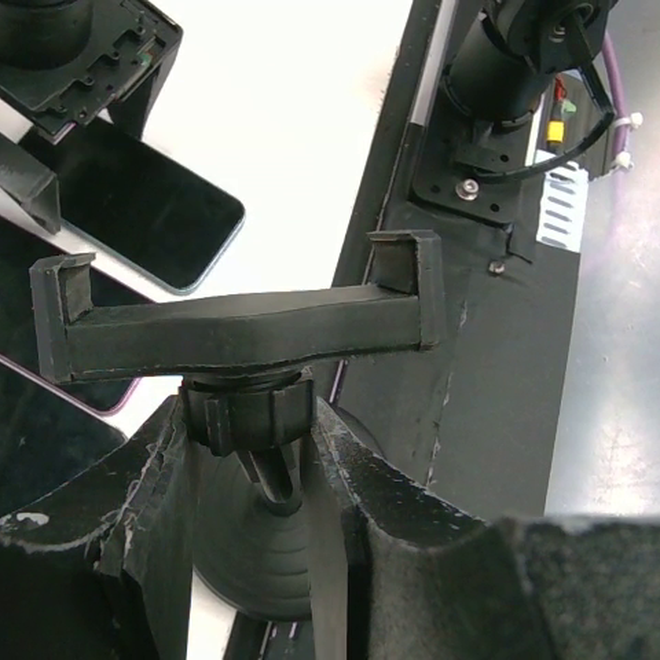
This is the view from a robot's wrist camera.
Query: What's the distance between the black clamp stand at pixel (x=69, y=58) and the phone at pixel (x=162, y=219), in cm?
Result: ~11.1 cm
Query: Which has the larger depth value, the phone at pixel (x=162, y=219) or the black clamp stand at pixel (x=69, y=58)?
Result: The phone.
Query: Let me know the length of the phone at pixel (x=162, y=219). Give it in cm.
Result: 14.5 cm or so.
